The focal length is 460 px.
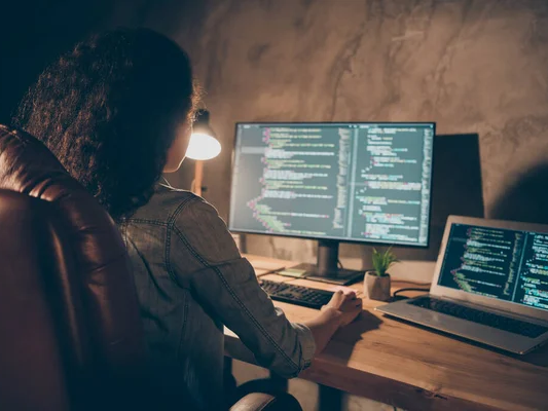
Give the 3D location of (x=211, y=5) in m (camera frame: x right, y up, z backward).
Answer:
(-0.27, 0.86, -1.99)

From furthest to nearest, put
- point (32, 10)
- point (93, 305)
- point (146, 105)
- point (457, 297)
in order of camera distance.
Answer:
point (32, 10), point (457, 297), point (146, 105), point (93, 305)

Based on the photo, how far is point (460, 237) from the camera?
128cm

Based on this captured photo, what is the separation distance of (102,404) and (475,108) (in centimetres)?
138

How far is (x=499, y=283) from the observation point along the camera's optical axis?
1.18m

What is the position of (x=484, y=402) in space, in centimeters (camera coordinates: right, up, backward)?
(33, -31, -73)

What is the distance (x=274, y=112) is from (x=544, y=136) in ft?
3.12

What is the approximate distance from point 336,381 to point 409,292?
0.62m

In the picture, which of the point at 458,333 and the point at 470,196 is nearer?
the point at 458,333

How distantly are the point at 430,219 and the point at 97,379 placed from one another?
111 centimetres

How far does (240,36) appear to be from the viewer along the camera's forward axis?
192 cm

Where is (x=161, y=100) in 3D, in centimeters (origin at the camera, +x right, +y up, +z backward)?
(-20, 18, -81)

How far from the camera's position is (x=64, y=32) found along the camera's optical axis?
230cm

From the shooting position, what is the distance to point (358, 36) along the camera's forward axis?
166cm

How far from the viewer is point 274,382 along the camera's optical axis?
1.87m

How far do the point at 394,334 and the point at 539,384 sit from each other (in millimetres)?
305

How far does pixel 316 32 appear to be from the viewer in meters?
1.75

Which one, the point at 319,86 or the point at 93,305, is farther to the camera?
the point at 319,86

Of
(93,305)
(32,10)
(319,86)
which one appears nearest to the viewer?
(93,305)

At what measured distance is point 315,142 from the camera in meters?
1.53

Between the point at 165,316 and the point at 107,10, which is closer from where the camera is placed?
the point at 165,316

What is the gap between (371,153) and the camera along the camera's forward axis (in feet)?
4.78

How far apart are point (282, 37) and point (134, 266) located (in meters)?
1.30
